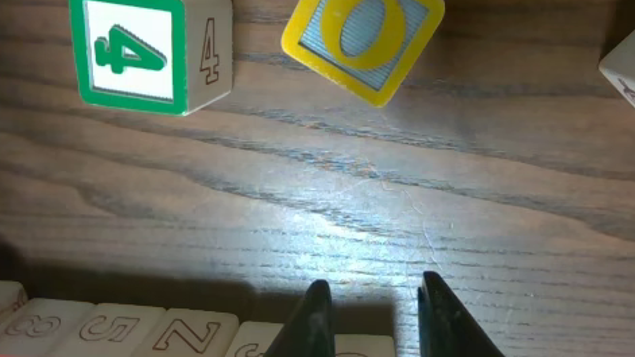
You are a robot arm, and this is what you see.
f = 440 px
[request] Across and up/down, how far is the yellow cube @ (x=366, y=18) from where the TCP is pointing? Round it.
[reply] Right by 0 cm / up by 6 cm
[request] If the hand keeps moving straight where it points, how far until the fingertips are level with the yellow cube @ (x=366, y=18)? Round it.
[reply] Approx. 3 cm
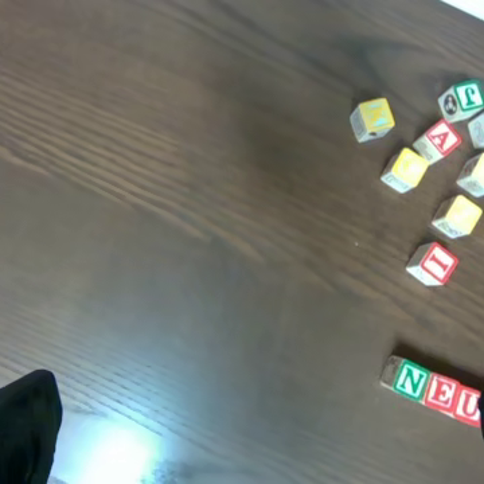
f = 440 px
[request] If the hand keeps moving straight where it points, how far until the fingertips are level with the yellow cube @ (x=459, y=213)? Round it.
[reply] Approx. 32 cm
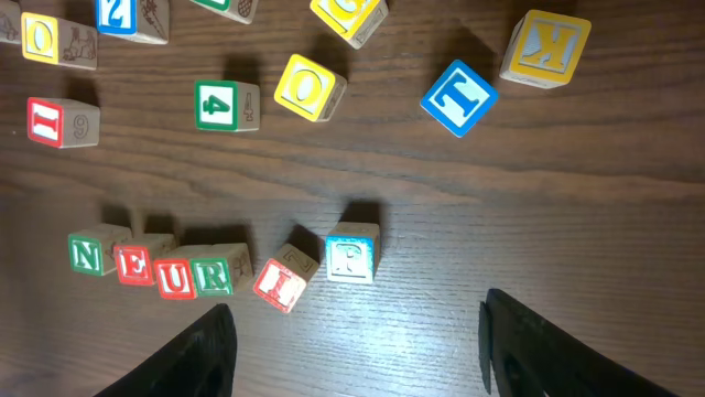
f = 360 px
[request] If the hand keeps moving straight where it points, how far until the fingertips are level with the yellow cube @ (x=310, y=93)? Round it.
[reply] Approx. 14 cm
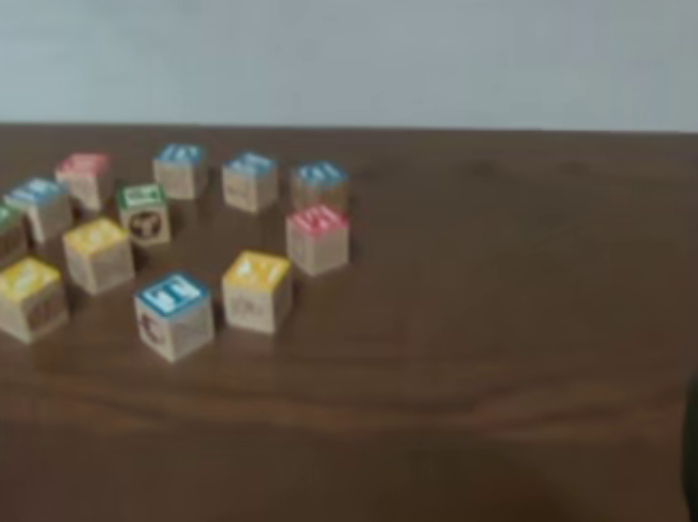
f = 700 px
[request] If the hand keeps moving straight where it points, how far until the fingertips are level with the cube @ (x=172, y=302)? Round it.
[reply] Approx. 23 cm
